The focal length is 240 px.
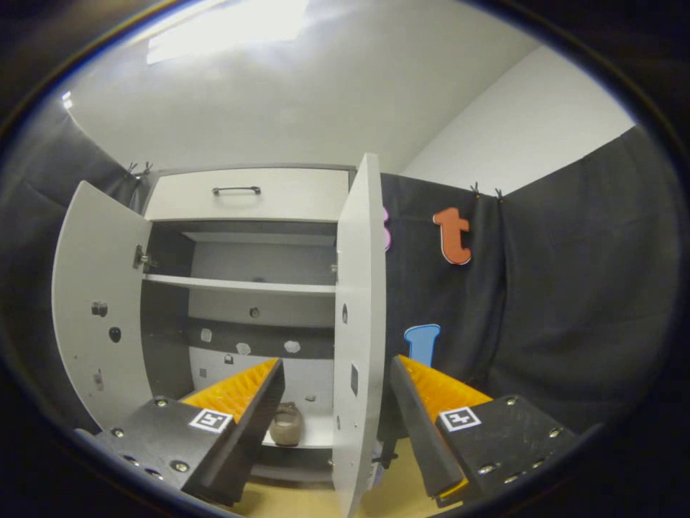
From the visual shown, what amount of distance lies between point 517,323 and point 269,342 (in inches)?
35.54

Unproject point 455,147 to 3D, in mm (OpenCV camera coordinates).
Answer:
(905, -1031, 1531)

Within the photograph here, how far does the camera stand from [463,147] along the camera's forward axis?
4.704ft

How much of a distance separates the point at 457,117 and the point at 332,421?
2.48 meters

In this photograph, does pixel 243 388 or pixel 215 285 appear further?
pixel 215 285

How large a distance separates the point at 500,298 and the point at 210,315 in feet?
3.52

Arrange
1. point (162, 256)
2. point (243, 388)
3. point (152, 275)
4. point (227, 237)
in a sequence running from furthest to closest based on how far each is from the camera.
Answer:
1. point (227, 237)
2. point (162, 256)
3. point (152, 275)
4. point (243, 388)

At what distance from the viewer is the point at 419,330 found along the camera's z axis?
0.71 meters

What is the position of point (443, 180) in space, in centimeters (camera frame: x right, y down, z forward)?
(77.9, -70.9, 162.0)

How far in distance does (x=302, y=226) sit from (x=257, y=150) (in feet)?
6.47

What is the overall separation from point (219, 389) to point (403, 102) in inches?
83.07

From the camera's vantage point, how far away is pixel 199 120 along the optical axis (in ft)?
4.36

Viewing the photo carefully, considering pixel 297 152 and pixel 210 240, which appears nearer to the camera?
pixel 210 240

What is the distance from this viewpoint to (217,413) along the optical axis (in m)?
0.07

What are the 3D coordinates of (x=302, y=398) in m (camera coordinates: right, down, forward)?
(-0.133, 0.502, 0.603)

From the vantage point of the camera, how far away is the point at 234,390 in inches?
3.72

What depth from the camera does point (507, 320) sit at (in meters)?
0.72

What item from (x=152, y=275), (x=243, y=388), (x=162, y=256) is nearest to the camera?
(x=243, y=388)

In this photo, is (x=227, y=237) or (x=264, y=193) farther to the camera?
(x=227, y=237)

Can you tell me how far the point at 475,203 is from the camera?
3.055 feet

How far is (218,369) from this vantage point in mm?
583

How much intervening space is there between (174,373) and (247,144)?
2136 millimetres

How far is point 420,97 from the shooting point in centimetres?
136.3
